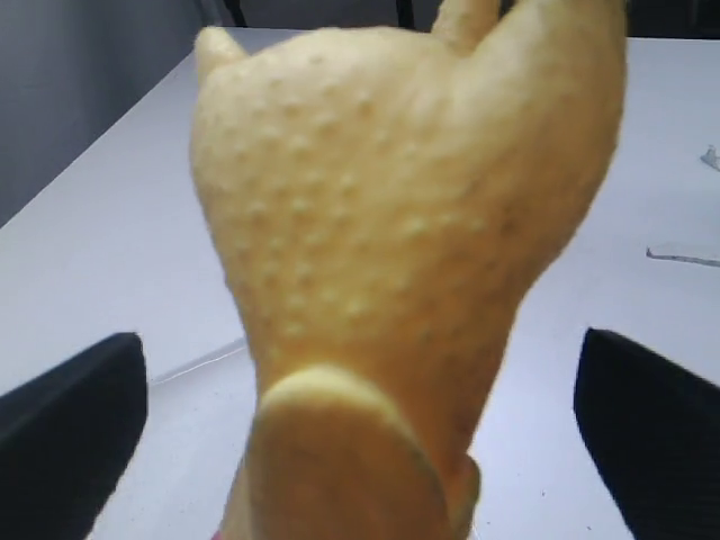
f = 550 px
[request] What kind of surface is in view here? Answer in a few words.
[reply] a pale, flat tabletop-like surface
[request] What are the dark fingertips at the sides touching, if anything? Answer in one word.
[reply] Nothing
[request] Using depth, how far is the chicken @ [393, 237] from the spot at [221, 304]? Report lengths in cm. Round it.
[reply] 41
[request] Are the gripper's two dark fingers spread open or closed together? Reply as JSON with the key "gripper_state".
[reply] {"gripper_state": "open"}
